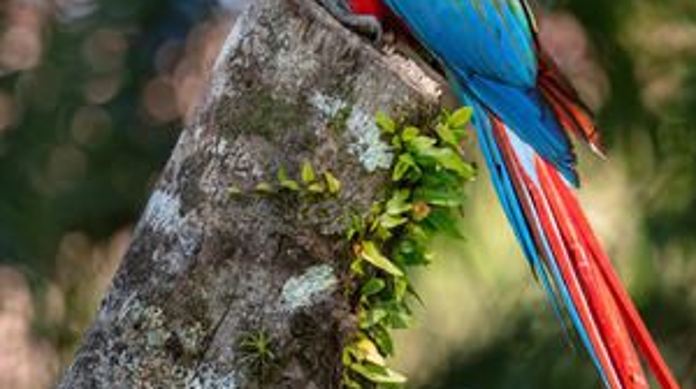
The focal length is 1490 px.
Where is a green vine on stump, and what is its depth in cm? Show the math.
Location: (404, 237)
Opposite edges: (358, 385), (444, 114)
Size in the image = sqrt((444 - 358)**2 + (385 - 114)**2) = 284 px
True size ~ 18.9 cm
Depth = focal length * true size / size in the image = 1490 * 18.9 / 284 = 99.2 cm
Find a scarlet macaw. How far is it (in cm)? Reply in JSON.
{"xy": [439, 1], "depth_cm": 120.7}
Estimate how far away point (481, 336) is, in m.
1.695
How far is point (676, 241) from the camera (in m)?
1.633
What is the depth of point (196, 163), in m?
0.989
